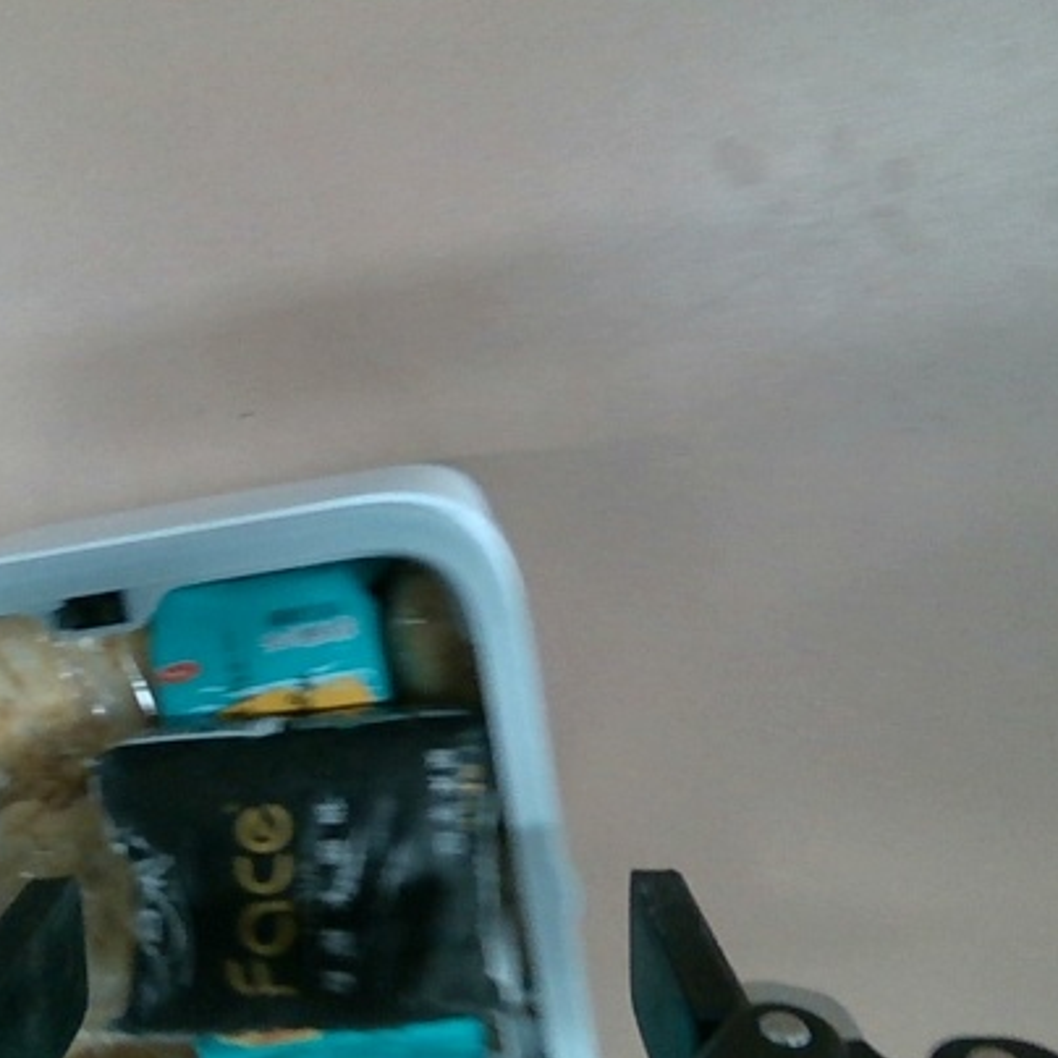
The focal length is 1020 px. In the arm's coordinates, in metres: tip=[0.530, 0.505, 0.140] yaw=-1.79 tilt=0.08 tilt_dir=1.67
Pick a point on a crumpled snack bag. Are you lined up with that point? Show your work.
Crumpled snack bag: at (14, 747)
Spot straight below the gripper: (375, 836)
Gap right in the picture ≈ -0.083 m
Gap up in the picture ≈ 0.004 m
Picture right, in the arm's axes = (cos(yaw), sin(yaw)) = (cos(-1.79), sin(-1.79)) = (-0.217, -0.976)
Picture up, in the arm's axes = (-sin(yaw), cos(yaw)) = (0.976, -0.217)
Move = gap right × picture right + gap up × picture up = -0.083 × (-0.217, -0.976) + 0.004 × (0.976, -0.217) = (0.022, 0.080) m
Goal = tip + move = (0.530, 0.505) + (0.022, 0.080) = (0.552, 0.585) m
Distance to move = √(0.022² + 0.080²) = 0.083 m
Lined up (within 0.02 m)? 0.083 ≥ 0.02, so no
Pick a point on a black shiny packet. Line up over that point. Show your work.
Black shiny packet: at (302, 881)
Spot straight below the gripper: (375, 836)
Gap right in the picture ≈ -0.013 m
Gap up in the picture ≈ -0.009 m
Picture right, in the arm's axes = (cos(yaw), sin(yaw)) = (cos(-1.79), sin(-1.79)) = (-0.217, -0.976)
Picture up, in the arm's axes = (-sin(yaw), cos(yaw)) = (0.976, -0.217)
Move = gap right × picture right + gap up × picture up = -0.013 × (-0.217, -0.976) + (-0.009) × (0.976, -0.217) = (-0.006, 0.015) m
Goal = tip + move = (0.530, 0.505) + (-0.006, 0.015) = (0.524, 0.520) m
Distance to move = √((-0.006)² + 0.015²) = 0.016 m
Lined up before the move (within 0.02 m)? 0.016 < 0.02, so yes
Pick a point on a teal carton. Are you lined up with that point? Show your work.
Teal carton: at (268, 645)
Spot straight below the gripper: (375, 836)
Gap right in the picture ≈ -0.024 m
Gap up in the picture ≈ 0.029 m
Picture right, in the arm's axes = (cos(yaw), sin(yaw)) = (cos(-1.79), sin(-1.79)) = (-0.217, -0.976)
Picture up, in the arm's axes = (-sin(yaw), cos(yaw)) = (0.976, -0.217)
Move = gap right × picture right + gap up × picture up = -0.024 × (-0.217, -0.976) + 0.029 × (0.976, -0.217) = (0.034, 0.017) m
Goal = tip + move = (0.530, 0.505) + (0.034, 0.017) = (0.564, 0.522) m
Distance to move = √(0.034² + 0.017²) = 0.038 m
Lined up (within 0.02 m)? 0.038 ≥ 0.02, so no
